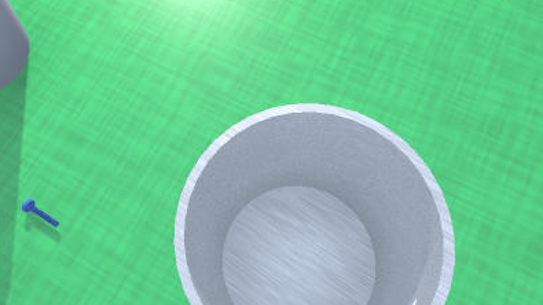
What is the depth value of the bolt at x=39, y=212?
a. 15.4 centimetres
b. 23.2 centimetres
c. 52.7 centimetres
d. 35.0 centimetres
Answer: b.
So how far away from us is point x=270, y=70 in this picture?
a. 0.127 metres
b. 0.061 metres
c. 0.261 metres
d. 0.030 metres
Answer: c.
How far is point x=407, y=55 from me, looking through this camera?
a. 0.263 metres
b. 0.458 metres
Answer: a.
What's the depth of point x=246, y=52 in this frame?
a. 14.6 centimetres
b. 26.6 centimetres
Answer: b.
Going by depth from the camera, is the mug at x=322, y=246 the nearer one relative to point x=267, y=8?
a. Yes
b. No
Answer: a.
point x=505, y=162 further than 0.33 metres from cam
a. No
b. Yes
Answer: a.
